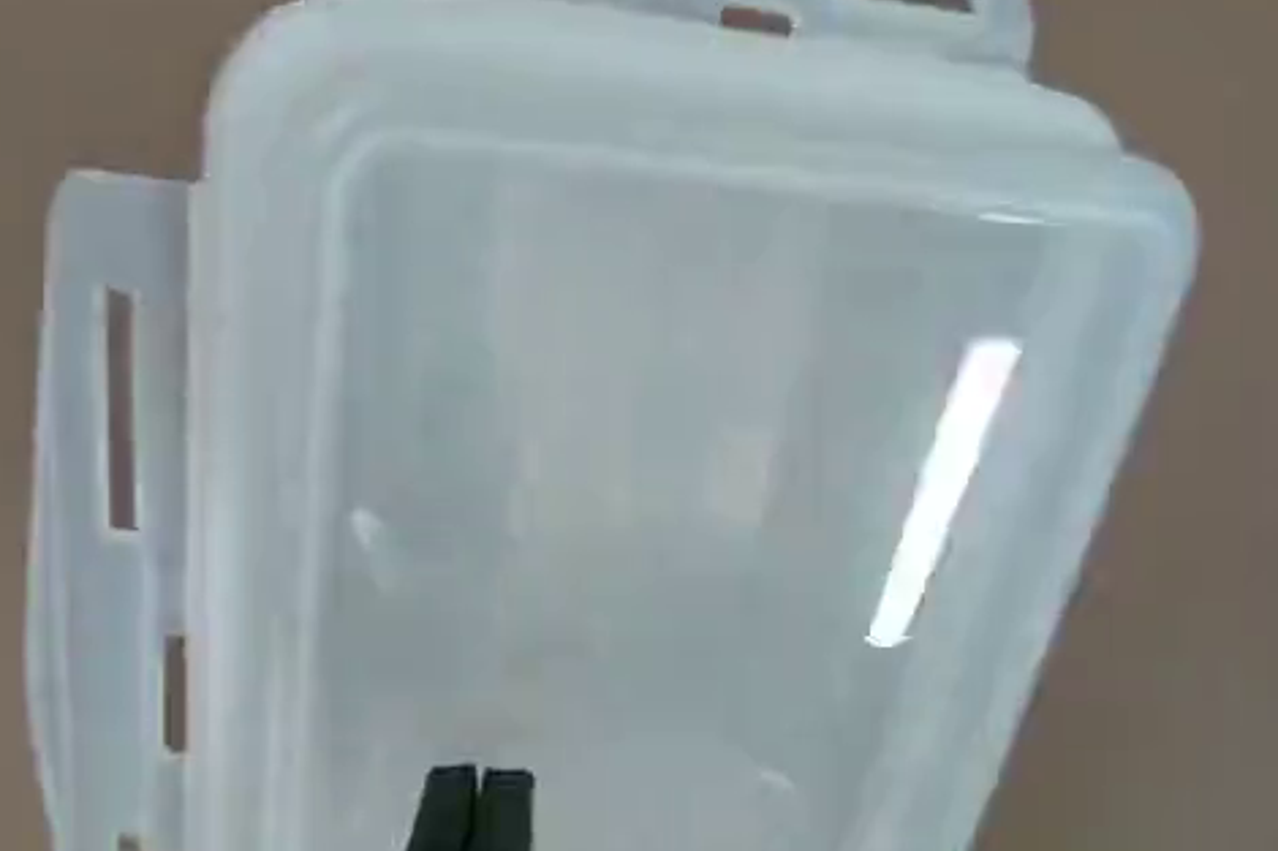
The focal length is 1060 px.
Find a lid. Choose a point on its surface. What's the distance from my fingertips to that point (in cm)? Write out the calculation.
Where the fingertips would meet: pixel (489, 814), depth ≈ 15.6 cm
Lid: pixel (667, 373), depth ≈ 25.4 cm
Ahead = object depth - fingertip depth = 25.4 - 15.6 = 9.8 cm
Right of the fingertips ≈ 3.7 cm
Down from the fingertips ≈ -7.2 cm
Distance = sqrt(ahead^2 + right^2 + down^2) = sqrt(9.8^2 + 3.7^2 + (-7.2)^2) = 12.7 cm
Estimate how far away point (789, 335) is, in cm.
25.0
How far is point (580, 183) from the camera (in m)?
0.229
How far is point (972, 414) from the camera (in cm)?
24.8
